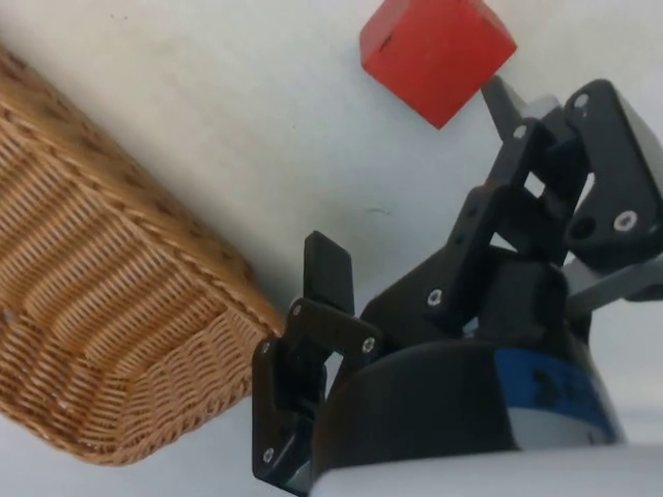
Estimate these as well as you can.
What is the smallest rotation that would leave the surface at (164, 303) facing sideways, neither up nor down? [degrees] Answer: Approx. 88°.
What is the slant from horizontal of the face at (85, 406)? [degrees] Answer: Approx. 67°.
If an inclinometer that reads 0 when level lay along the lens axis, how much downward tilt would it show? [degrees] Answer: Approx. 54°.
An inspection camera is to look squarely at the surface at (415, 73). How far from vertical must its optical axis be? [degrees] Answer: Approx. 0°.
